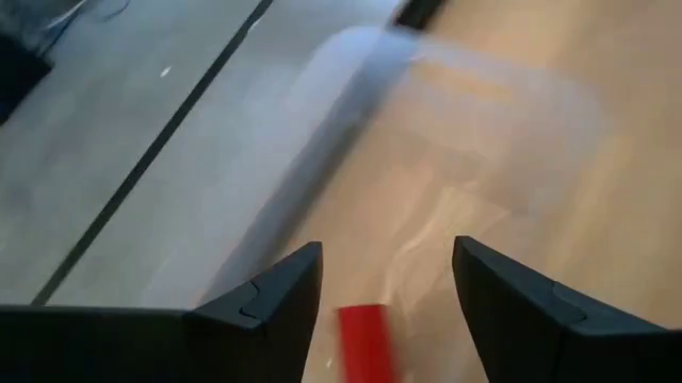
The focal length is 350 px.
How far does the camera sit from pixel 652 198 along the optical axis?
19.2 centimetres

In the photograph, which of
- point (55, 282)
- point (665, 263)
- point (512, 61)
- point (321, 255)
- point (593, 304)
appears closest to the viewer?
point (593, 304)

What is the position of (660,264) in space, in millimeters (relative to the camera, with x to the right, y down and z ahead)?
(168, 37, 181)

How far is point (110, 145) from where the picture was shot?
1632mm

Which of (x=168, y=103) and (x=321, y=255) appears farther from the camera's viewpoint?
(x=168, y=103)

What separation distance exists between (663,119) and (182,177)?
59.49 inches

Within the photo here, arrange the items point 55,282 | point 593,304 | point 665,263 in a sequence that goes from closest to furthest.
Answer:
1. point 593,304
2. point 665,263
3. point 55,282

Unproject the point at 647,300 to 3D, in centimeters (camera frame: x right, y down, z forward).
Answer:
(15.7, 5.5, 17.7)

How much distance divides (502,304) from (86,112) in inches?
87.70

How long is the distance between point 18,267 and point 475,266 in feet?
6.875

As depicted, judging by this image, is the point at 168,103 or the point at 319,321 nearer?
the point at 319,321

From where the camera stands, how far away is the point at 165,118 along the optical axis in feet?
5.216

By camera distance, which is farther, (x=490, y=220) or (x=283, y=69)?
(x=283, y=69)

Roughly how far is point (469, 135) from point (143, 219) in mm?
1507

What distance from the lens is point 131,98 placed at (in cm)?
170.9

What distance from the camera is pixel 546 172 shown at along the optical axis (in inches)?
8.38

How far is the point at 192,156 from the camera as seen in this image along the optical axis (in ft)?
4.817

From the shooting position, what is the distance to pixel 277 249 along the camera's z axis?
0.239m

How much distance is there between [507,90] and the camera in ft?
0.783

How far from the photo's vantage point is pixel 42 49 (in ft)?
6.842

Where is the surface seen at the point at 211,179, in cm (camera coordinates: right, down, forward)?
(-53.8, -6.4, 139.8)

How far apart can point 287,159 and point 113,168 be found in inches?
66.75

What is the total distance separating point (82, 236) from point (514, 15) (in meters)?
1.784
